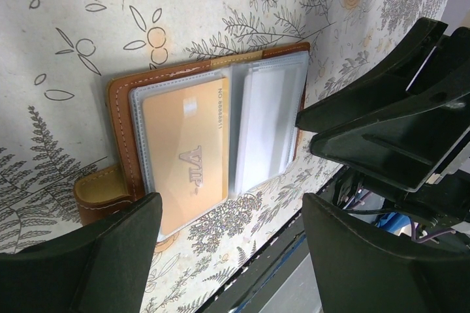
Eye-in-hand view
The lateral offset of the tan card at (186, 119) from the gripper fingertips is 24 millimeters left.
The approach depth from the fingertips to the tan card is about 27 millimeters.
